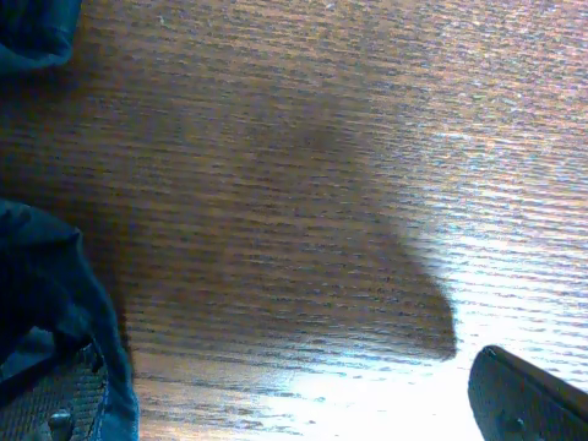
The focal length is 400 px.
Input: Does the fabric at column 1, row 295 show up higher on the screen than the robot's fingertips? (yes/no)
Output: Yes
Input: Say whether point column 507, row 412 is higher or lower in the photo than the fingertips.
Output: Lower
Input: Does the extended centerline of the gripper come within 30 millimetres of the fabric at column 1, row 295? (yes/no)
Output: No
